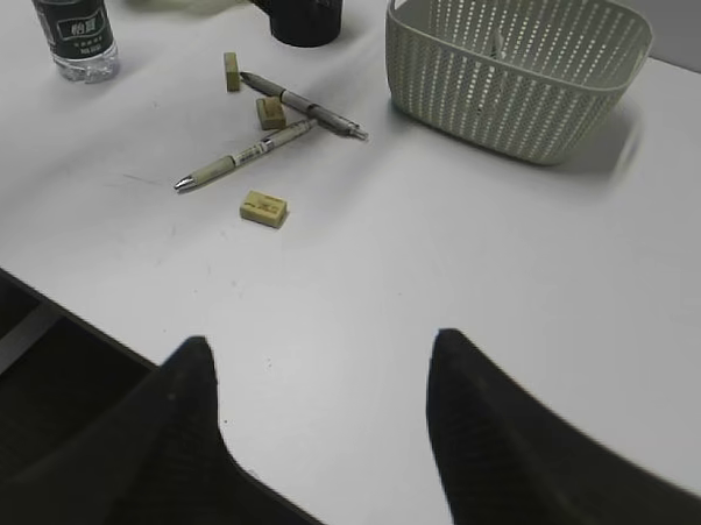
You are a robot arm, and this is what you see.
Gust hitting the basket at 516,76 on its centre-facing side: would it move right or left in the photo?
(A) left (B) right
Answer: (B) right
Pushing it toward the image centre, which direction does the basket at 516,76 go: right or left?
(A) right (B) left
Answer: (B) left
